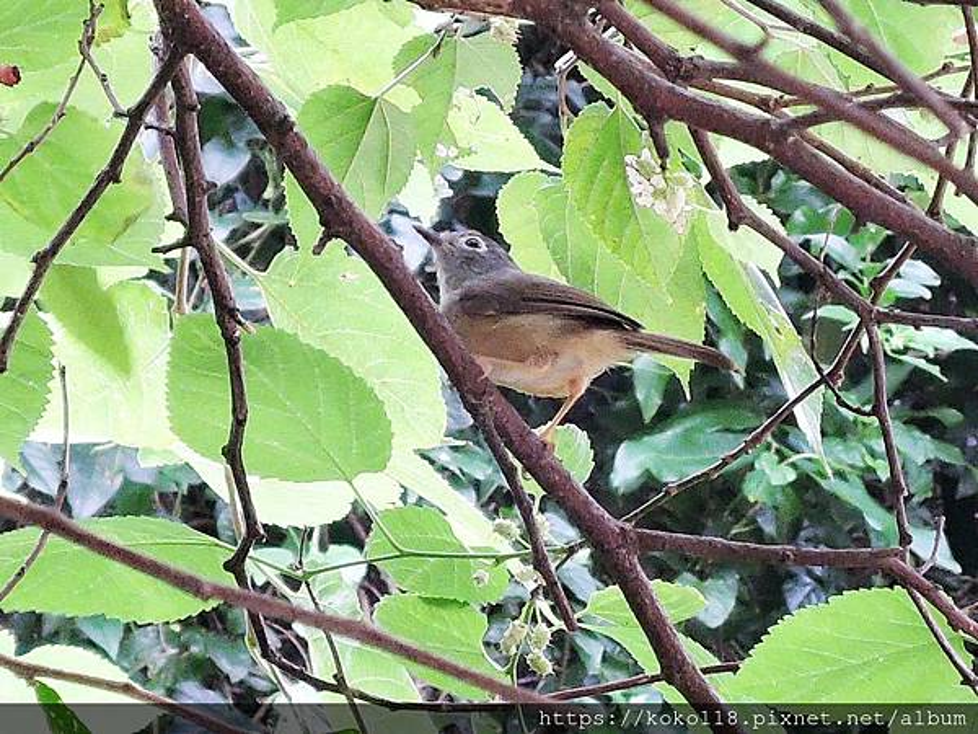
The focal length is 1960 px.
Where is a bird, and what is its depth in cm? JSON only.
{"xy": [538, 325], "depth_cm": 72.7}
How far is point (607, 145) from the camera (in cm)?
53.2
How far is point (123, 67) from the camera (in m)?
0.60
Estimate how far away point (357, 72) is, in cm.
59.1
